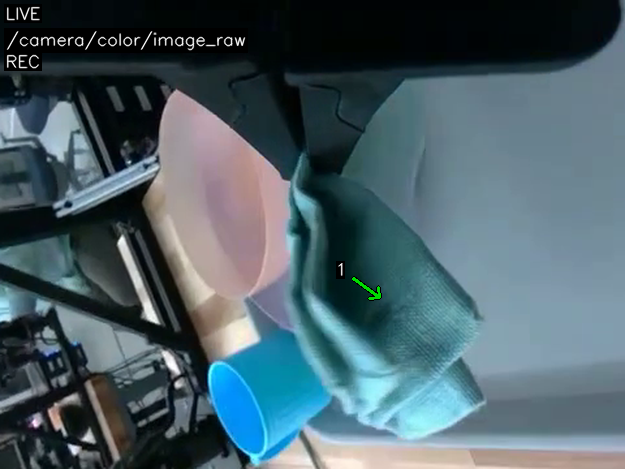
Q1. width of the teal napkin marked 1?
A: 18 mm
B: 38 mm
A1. B

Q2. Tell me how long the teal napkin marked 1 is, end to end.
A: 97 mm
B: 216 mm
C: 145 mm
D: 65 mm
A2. D

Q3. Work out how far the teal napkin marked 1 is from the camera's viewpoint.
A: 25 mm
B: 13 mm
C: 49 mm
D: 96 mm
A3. D

